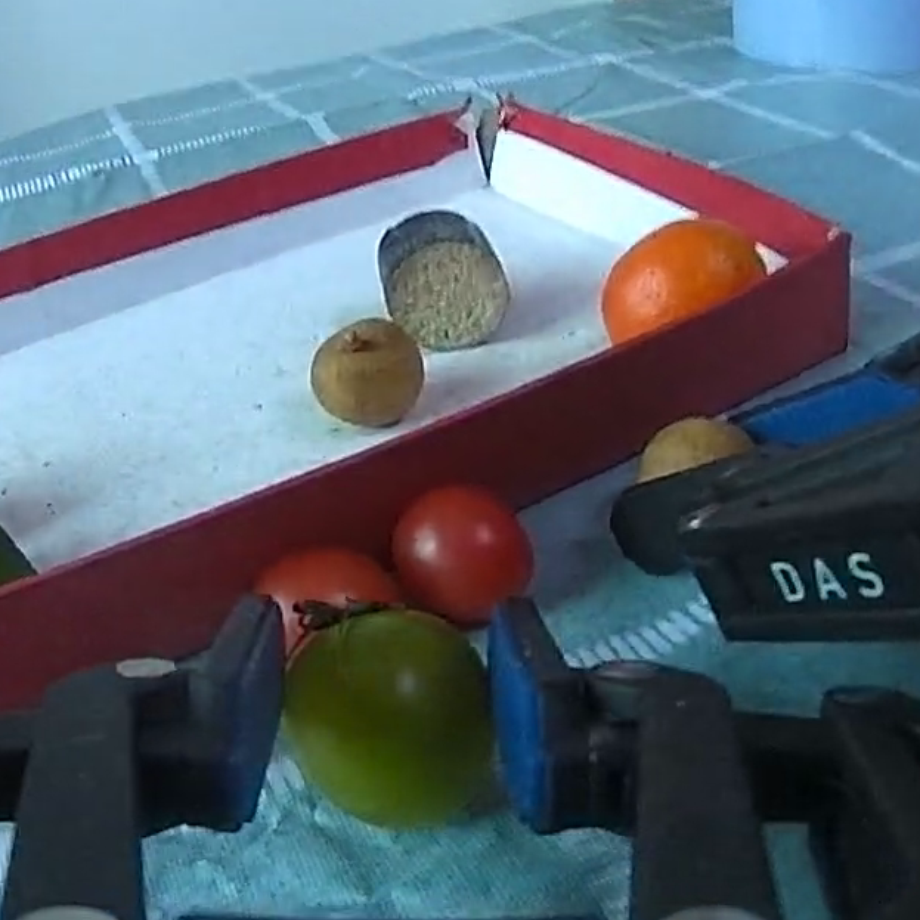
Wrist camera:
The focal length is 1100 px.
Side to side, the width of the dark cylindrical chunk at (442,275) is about 3.4 cm.
